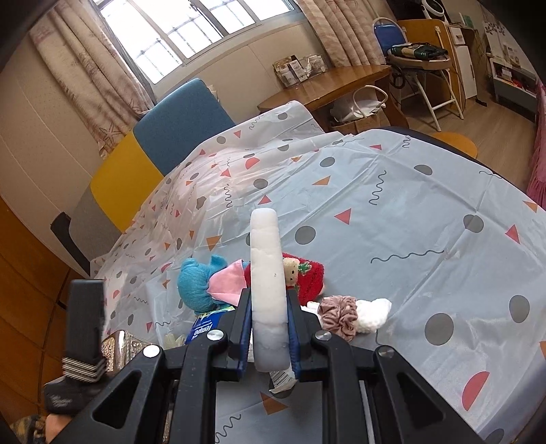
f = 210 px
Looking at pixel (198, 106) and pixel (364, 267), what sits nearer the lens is pixel (364, 267).
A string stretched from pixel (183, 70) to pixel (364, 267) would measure 126 centimetres.
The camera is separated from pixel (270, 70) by 90 centimetres.
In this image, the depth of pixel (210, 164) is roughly 55 centimetres.
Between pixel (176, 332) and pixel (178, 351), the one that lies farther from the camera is pixel (176, 332).
